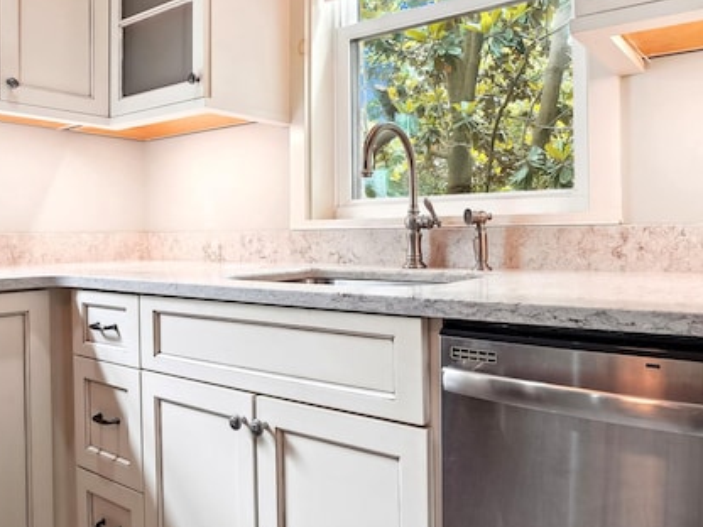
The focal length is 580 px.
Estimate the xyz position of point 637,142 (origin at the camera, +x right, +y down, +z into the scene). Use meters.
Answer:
(0.66, -0.28, 1.27)

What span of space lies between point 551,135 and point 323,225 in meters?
0.74

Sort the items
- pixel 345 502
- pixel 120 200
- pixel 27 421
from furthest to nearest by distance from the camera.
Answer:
pixel 120 200, pixel 27 421, pixel 345 502

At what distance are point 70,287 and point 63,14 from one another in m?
0.93

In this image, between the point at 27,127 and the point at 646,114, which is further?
the point at 27,127

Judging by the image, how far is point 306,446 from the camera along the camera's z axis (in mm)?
1104

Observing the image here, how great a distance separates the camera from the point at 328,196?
6.39 feet

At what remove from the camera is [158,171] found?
7.84ft

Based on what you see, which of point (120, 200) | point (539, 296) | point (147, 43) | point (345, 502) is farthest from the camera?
point (120, 200)

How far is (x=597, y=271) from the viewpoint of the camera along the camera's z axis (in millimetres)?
1309

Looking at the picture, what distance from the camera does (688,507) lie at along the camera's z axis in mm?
700

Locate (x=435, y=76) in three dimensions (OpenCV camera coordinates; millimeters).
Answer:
(262, -580, 1755)

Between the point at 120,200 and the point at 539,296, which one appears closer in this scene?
the point at 539,296

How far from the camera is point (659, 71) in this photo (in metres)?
1.23

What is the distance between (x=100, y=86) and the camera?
1.99 metres

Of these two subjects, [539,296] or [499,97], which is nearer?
[539,296]

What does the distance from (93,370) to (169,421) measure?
32 cm

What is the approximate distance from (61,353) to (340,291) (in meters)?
0.96

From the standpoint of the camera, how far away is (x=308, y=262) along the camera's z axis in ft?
6.24

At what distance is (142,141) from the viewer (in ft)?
8.00

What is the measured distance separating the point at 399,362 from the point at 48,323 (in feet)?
3.49

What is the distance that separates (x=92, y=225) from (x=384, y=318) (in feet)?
5.58

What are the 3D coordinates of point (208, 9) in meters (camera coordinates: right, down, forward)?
(-0.41, -0.74, 1.69)
